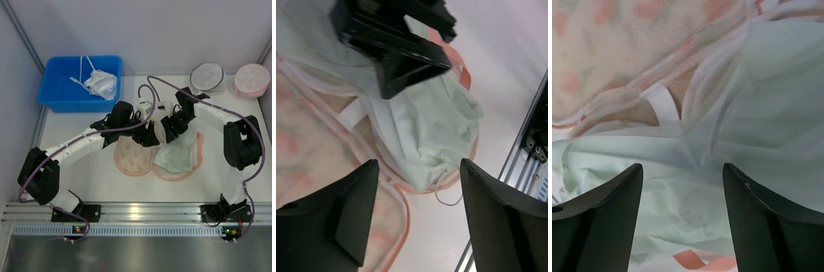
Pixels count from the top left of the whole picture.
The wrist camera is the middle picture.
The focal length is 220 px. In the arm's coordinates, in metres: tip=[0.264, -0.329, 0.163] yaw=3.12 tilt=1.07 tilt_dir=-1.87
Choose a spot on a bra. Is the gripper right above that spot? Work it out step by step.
Bra: pixel (428, 133)
Spot straight below the gripper: (368, 165)
Offset right in the picture ≈ 0.062 m
Offset up in the picture ≈ 0.037 m
Picture right, in the arm's axes = (cos(yaw), sin(yaw)) = (cos(3.12), sin(3.12)) = (-1.000, 0.022)
Picture up, in the arm's axes = (-sin(yaw), cos(yaw)) = (-0.022, -1.000)
Move = offset right × picture right + offset up × picture up = 0.062 × (-1.000, 0.022) + 0.037 × (-0.022, -1.000) = (-0.063, -0.036) m
Goal = tip + move = (0.264, -0.329) + (-0.063, -0.036) = (0.201, -0.365) m
Length of the move = √((-0.063)² + (-0.036)²) = 0.073 m
Lined up (within 0.02 m)? 0.073 ≥ 0.02, so no
